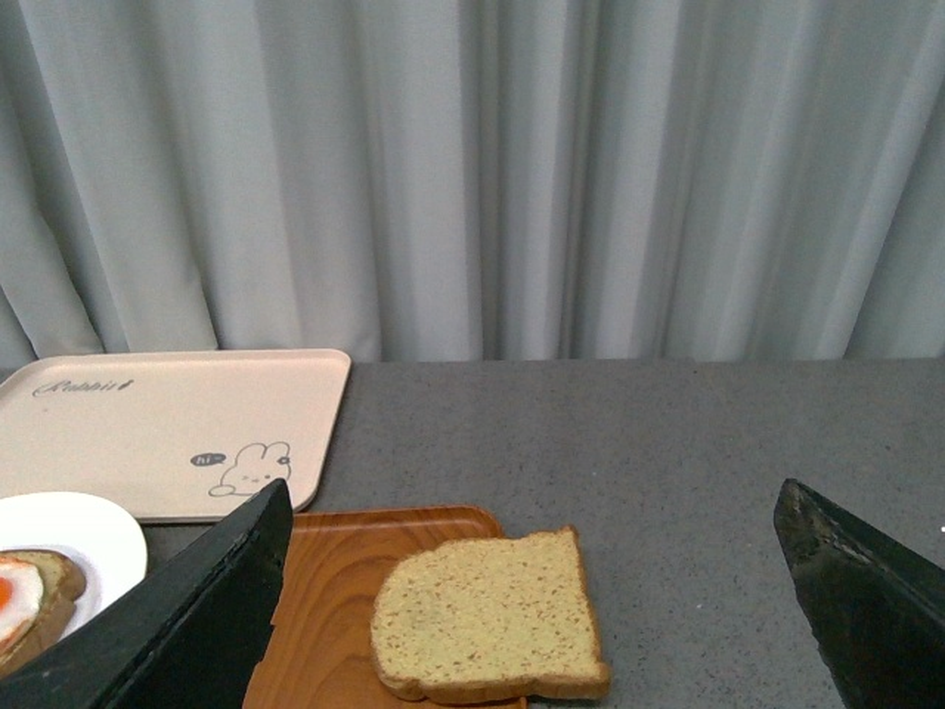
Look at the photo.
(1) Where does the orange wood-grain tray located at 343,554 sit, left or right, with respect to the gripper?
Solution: left
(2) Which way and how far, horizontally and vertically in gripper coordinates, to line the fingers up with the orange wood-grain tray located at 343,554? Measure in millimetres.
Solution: left by 109 mm, down by 286 mm
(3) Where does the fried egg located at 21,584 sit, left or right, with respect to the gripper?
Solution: left
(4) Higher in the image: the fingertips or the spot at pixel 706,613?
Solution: the fingertips
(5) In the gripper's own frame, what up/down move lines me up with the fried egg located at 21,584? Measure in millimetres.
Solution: down by 245 mm
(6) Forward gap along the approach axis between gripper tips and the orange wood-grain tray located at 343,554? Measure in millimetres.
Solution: 242 mm
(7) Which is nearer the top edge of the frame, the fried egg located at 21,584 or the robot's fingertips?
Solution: the robot's fingertips
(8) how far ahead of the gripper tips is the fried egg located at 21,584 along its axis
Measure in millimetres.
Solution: 179 mm
